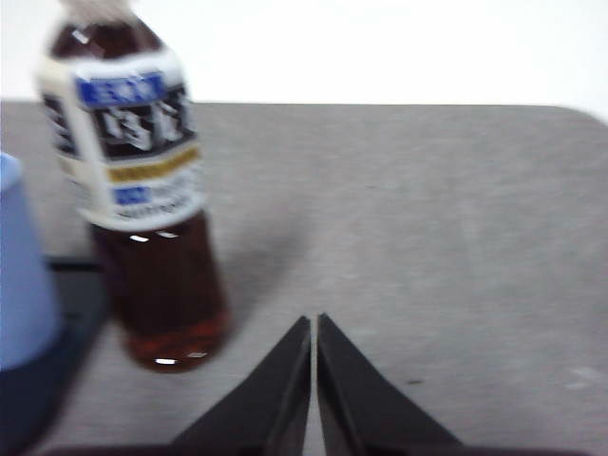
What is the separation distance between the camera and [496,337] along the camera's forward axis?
0.28 meters

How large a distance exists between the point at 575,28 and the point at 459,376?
60.6 cm

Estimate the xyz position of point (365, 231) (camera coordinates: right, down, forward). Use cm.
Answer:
(4.8, 0.4, 38.2)

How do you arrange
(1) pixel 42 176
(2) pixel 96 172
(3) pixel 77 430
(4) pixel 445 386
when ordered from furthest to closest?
(1) pixel 42 176, (4) pixel 445 386, (3) pixel 77 430, (2) pixel 96 172

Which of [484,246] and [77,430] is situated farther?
[484,246]

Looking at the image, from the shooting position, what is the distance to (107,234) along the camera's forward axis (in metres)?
0.21

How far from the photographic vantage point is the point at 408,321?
28.9cm

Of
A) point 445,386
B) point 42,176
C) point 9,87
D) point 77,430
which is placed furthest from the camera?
point 9,87

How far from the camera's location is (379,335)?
0.28 metres

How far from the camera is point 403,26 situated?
0.62m

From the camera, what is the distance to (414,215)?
0.41m

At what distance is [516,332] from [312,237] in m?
0.17

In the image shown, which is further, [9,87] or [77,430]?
[9,87]

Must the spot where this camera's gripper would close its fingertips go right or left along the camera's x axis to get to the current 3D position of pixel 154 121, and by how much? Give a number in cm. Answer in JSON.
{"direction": "left", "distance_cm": 6.8}

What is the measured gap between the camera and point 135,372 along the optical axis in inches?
9.94

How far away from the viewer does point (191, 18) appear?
614 mm

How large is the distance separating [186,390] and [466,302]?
19.5 centimetres

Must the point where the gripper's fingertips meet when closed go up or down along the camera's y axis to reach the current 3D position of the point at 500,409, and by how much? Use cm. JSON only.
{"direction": "down", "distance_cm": 7.0}

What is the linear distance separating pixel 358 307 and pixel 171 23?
52.6 centimetres

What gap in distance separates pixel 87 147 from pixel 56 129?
0.02 m

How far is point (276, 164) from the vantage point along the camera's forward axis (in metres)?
0.50

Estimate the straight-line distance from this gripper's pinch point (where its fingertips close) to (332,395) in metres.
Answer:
0.03

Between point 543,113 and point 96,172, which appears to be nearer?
point 96,172

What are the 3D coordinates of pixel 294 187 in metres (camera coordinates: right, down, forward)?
(-0.019, -0.041, 0.452)

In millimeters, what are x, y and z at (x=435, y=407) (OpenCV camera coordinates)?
(68, 99, 235)

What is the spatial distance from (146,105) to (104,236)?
70mm

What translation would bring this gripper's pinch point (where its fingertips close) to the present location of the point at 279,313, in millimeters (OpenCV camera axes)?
(-23, 30, 171)
